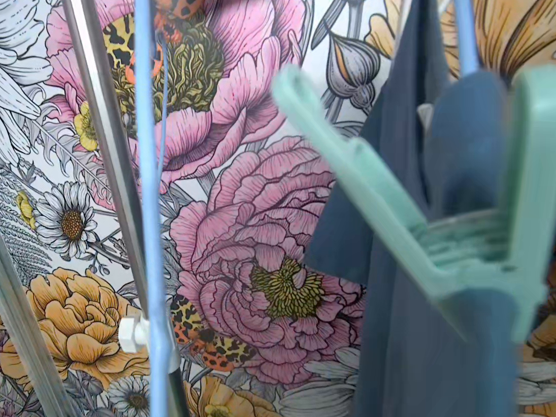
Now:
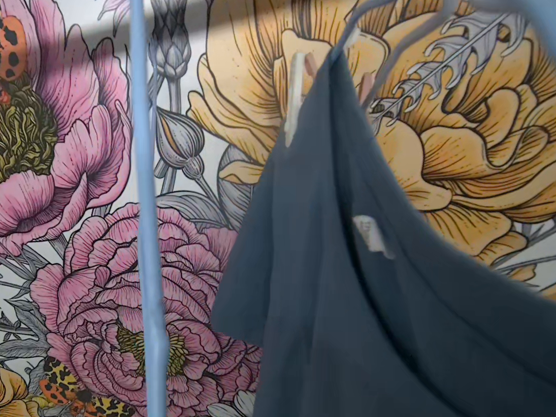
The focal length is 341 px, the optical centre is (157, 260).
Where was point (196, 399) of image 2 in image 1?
[324, 342]
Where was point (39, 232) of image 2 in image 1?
[189, 169]
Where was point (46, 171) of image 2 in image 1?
[205, 107]
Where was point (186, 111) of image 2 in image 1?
[365, 37]
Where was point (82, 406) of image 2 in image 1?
[202, 345]
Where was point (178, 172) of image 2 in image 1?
[345, 102]
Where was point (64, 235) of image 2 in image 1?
[213, 172]
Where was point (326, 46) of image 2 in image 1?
out of view
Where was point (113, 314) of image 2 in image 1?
[251, 252]
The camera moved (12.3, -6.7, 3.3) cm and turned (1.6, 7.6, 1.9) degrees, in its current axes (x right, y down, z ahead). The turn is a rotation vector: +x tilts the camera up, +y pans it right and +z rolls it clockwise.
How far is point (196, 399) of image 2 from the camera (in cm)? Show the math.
Match in image 1: (324, 342)
Lens distortion: small, but non-square pixels can throw off triangulation
Depth ≈ 48.4 cm
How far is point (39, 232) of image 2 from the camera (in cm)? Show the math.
Match in image 1: (189, 169)
Lens distortion: small, but non-square pixels can throw off triangulation
Depth ≈ 42.0 cm
